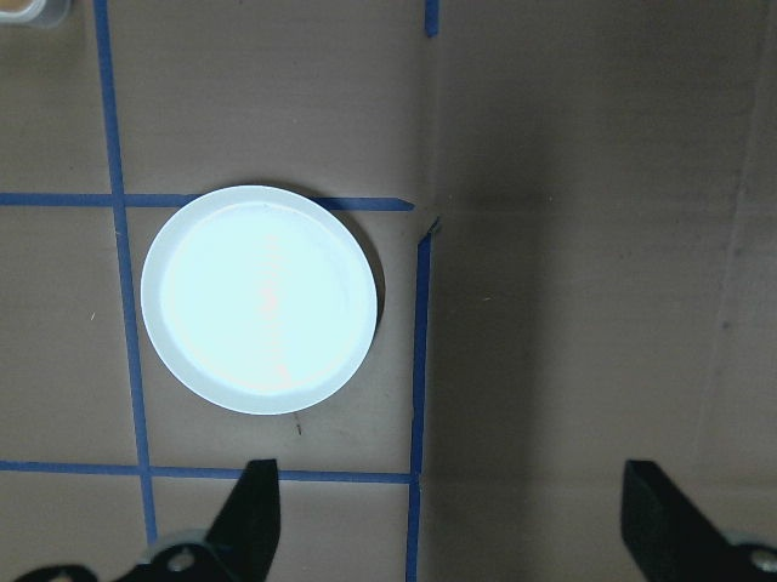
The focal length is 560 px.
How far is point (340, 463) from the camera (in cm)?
48.1
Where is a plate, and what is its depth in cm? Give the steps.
Pixel: (260, 297)
Opposite edges: (173, 215), (343, 384)
Size in the image = √((343 − 173)² + (384 − 215)²) = 240 px
True size ≈ 18.6 cm
Distance = focal length × true size ÷ size in the image = 560 × 18.6 ÷ 240 = 43.4 cm
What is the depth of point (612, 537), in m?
0.49
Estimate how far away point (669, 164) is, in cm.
41.8
